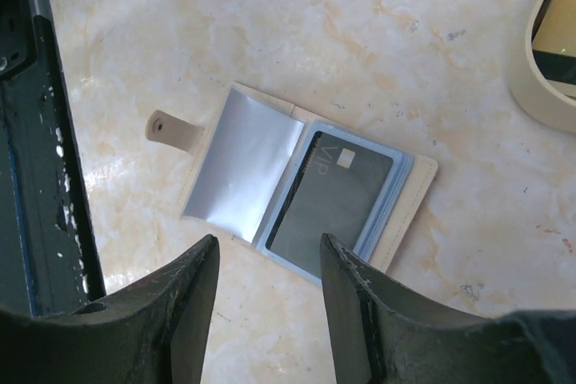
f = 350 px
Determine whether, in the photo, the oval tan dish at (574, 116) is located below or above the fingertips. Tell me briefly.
The oval tan dish at (574, 116) appears above the fingertips in the photo.
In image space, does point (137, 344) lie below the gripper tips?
Yes.
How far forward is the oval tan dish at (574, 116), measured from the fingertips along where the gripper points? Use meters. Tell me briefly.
About 0.052 meters.
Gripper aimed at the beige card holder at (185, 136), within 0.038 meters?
no
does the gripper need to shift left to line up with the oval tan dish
no
